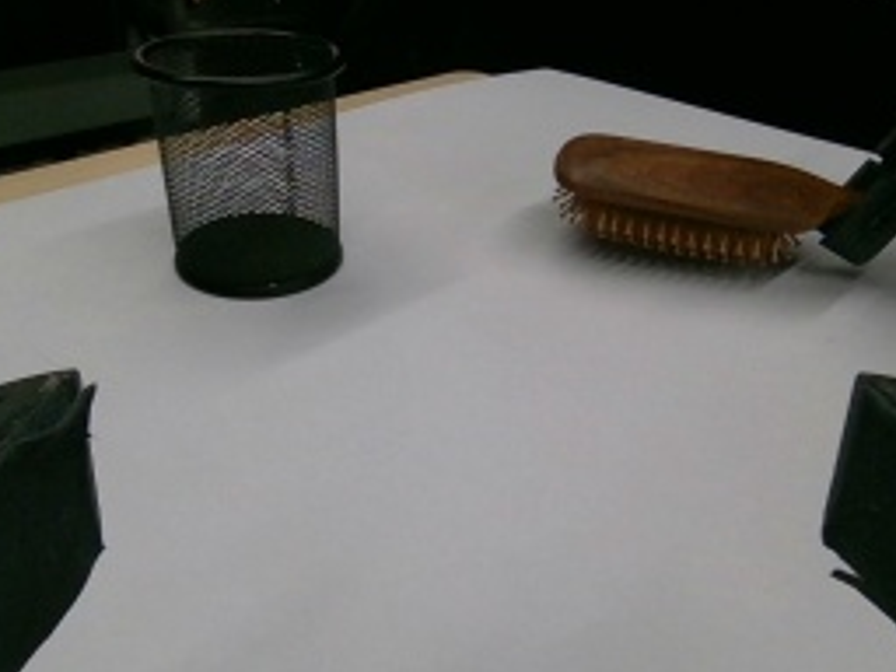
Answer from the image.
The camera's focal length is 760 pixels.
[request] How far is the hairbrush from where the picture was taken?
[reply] 36.0 cm
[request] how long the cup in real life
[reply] 12.5 cm
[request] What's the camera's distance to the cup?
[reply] 31.4 cm
